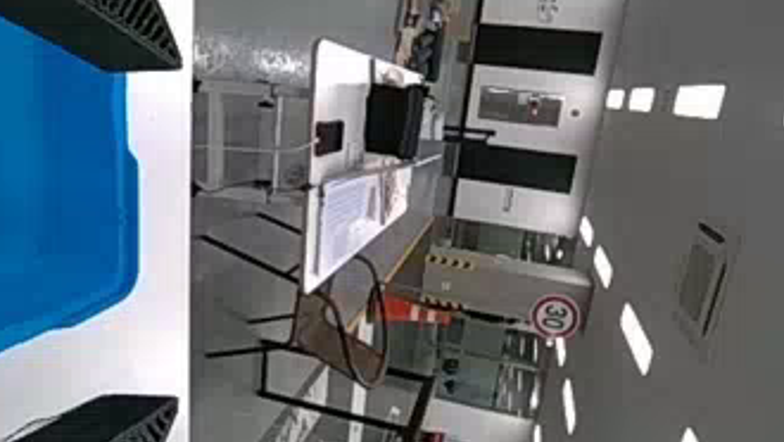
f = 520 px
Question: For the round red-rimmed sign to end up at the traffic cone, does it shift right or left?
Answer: left

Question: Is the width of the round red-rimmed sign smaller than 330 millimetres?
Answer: No

